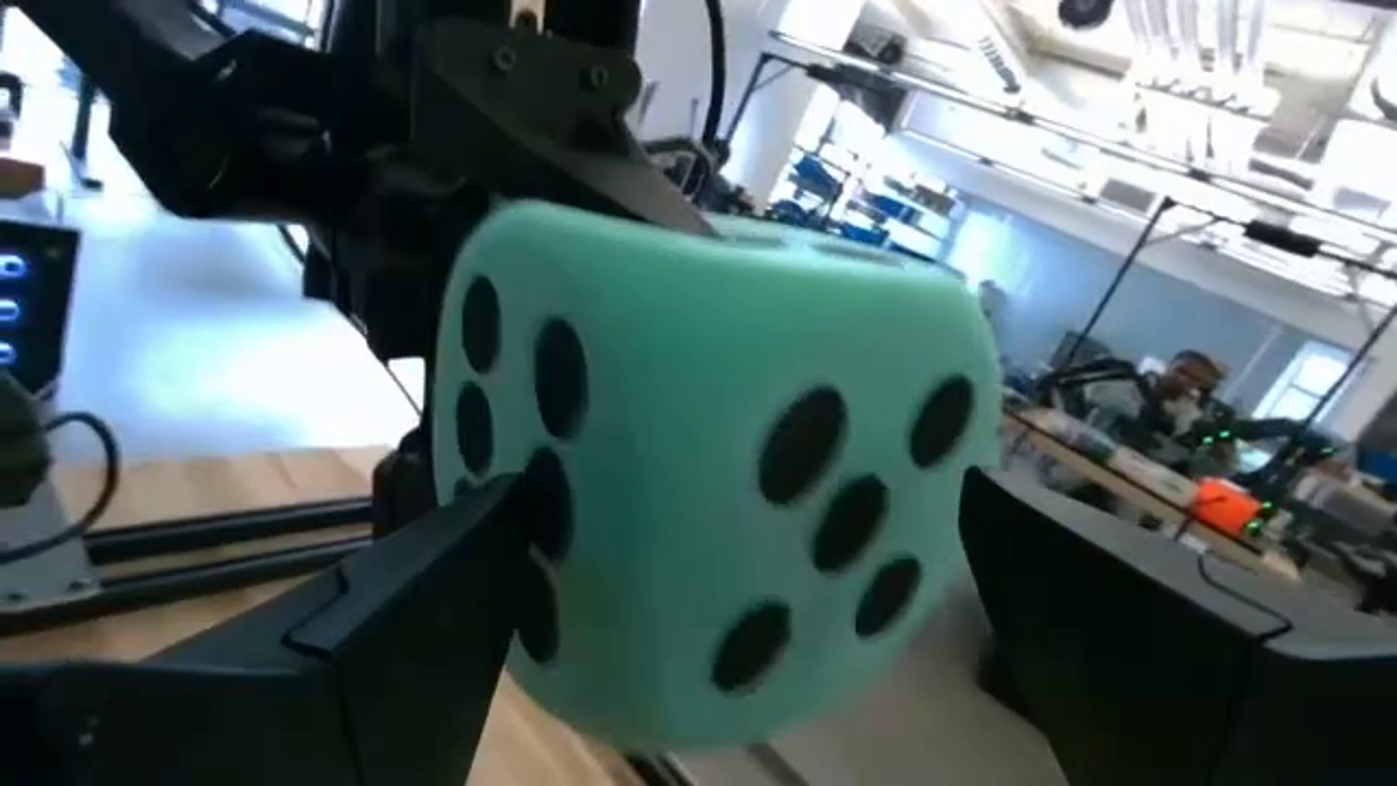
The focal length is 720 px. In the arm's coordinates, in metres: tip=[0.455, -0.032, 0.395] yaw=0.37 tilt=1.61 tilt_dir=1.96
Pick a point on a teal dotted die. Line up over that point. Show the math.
Teal dotted die: pixel (730, 391)
Spot straight below the gripper: (765, 512)
Offset right in the picture ≈ -0.014 m
Offset up in the picture ≈ -0.011 m (as if seen from straight overhead; perspective puts the point's pixel above the landing spot)
Picture right, in the arm's axes = (cos(yaw), sin(yaw)) = (cos(0.37), sin(0.37)) = (0.932, 0.362)
Picture up, in the arm's axes = (-sin(yaw), cos(yaw)) = (-0.362, 0.932)
Move = offset right × picture right + offset up × picture up = -0.014 × (0.932, 0.362) + (-0.011) × (-0.362, 0.932) = (-0.009, -0.015) m
New position = tip + move = (0.455, -0.032) + (-0.009, -0.015) = (0.446, -0.047) m
Distance to move = √((-0.009)² + (-0.015)²) = 0.017 m
Lined up before the move (within 0.02 m)? 0.017 < 0.02, so yes
